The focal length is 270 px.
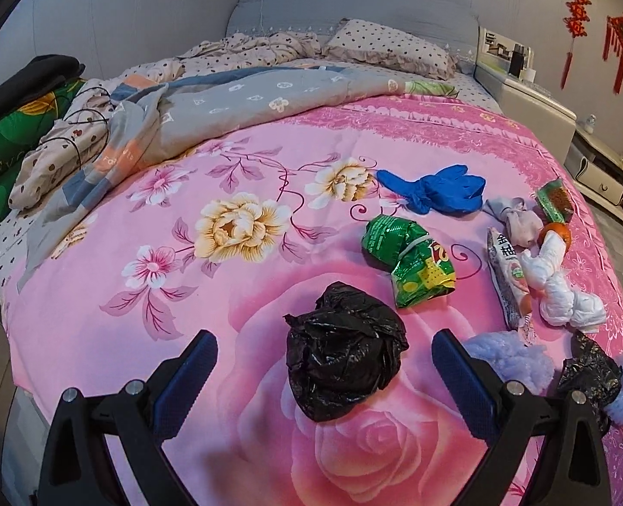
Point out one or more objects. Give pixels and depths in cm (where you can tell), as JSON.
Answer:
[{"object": "green snack wrapper", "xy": [409, 260], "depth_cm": 20.3}, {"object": "long snack packet", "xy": [506, 278], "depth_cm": 19.0}, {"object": "pink bedspread", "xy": [160, 303], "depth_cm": 19.7}, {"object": "crumpled black bag", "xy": [344, 355], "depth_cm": 12.6}, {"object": "orange", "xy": [560, 230]}, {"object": "blue glove", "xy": [437, 189], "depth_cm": 28.6}]

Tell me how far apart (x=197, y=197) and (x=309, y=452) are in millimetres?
297

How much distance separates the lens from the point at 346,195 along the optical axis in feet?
1.01

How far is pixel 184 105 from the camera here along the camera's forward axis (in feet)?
1.54

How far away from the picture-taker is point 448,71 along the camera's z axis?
1090 millimetres

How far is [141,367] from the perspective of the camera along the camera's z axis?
0.16 meters

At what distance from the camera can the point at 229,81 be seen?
68.6 cm

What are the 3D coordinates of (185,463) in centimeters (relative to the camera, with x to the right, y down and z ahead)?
(-8.4, 13.4, 11.5)

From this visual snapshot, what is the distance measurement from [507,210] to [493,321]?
6.57 inches

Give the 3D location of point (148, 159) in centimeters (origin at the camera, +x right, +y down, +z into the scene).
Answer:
(-28.1, -16.0, 37.4)

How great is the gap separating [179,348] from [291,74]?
762 millimetres

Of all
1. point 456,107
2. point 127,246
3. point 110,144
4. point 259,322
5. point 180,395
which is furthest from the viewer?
point 456,107

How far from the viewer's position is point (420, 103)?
0.58 metres

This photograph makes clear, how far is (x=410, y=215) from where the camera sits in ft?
0.94

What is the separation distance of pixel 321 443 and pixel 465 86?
147.4 cm

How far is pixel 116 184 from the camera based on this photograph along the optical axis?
329mm

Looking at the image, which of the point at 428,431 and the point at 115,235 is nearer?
the point at 428,431

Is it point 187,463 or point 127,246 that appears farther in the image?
point 127,246
